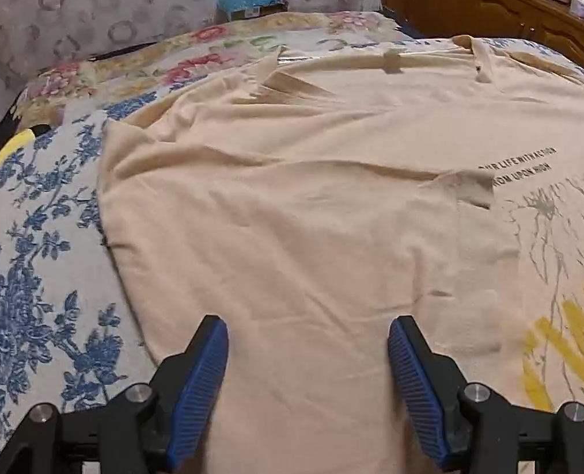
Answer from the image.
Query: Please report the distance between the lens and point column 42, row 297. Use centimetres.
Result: 14.0 centimetres.
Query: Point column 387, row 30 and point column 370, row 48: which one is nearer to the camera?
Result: Point column 370, row 48.
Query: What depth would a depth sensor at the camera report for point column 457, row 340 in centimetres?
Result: 11.9 centimetres.
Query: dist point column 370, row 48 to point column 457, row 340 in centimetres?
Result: 27.4 centimetres.
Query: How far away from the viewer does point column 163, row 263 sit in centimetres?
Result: 14.5 centimetres.
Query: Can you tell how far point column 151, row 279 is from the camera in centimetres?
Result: 13.9 centimetres.
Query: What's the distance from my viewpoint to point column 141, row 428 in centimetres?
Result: 6.6 centimetres.
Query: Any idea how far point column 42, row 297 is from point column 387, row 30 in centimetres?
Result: 133.0 centimetres.
